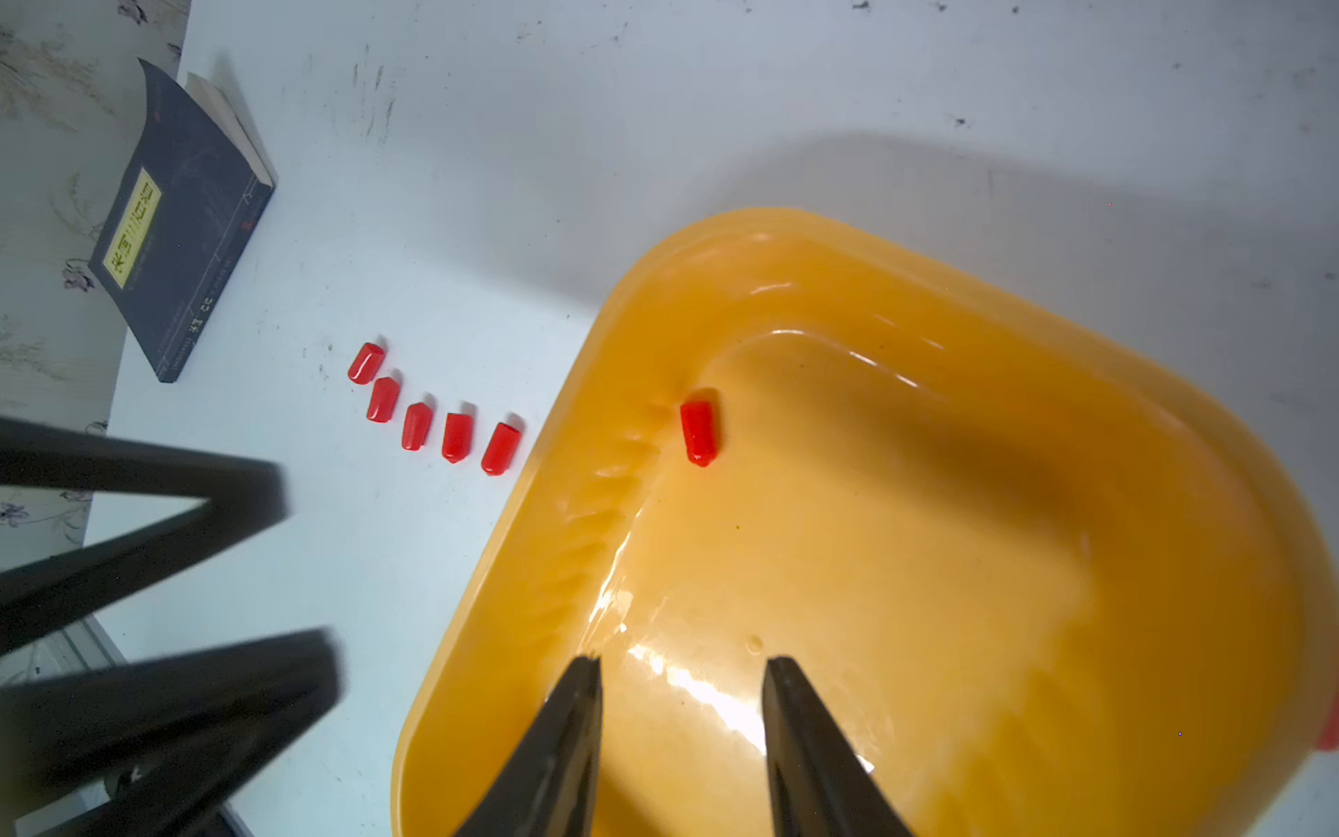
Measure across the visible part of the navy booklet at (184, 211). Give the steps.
True span ≈ 19.7 cm
Endpoints: (147, 357), (216, 88)
Span in pixels = √((216 - 147)² + (357 - 88)²) = 278 px
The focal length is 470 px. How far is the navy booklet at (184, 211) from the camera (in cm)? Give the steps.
Depth = focal length × true span / span in pixels = 470 × 19.7 / 278 = 33.3 cm
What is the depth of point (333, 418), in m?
0.287
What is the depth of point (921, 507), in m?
0.157
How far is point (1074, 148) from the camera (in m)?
0.147
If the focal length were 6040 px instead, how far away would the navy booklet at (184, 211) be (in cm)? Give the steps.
Depth = focal length × true span / span in pixels = 6040 × 19.7 / 278 = 428.0 cm
